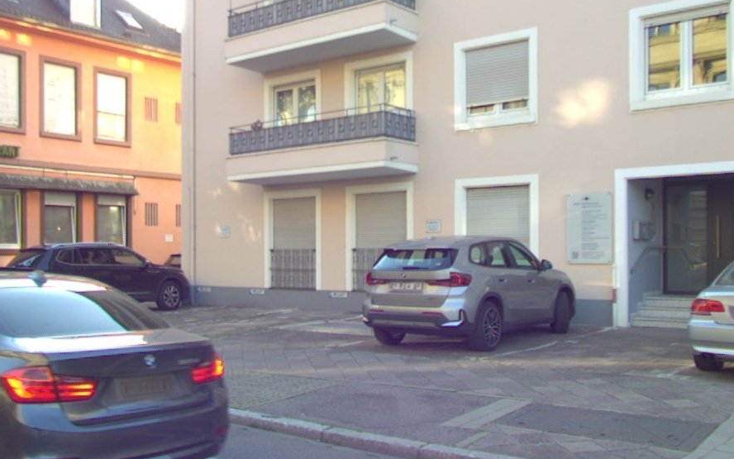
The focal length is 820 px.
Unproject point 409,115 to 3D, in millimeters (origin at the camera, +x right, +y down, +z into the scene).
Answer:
(844, -2267, 17175)

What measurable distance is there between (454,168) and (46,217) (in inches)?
597

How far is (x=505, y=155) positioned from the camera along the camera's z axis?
16073 millimetres

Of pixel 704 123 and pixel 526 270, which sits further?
pixel 704 123

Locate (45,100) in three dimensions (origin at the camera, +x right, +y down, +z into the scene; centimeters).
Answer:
(-1006, -393, 2497)

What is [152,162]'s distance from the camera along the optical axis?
28277 mm

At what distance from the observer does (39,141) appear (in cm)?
2463

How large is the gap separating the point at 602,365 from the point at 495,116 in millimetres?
7031

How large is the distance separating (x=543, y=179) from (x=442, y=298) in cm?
517

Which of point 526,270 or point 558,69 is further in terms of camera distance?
point 558,69

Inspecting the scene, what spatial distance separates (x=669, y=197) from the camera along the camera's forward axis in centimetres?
1638

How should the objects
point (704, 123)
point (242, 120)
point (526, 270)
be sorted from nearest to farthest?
1. point (526, 270)
2. point (704, 123)
3. point (242, 120)

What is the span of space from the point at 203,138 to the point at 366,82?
495cm

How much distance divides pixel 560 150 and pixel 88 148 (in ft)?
54.1

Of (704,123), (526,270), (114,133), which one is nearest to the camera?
(526,270)

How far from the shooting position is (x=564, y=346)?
12.6 metres

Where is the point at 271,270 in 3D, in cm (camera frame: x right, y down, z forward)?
(-231, 97, 1954)

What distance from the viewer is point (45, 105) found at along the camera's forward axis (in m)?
25.0

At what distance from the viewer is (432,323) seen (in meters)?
11.2

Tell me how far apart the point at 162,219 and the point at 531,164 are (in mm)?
16418

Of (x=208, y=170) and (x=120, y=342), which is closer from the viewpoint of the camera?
(x=120, y=342)

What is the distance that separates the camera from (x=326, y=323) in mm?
16054

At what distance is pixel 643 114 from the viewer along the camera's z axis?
14.6 meters
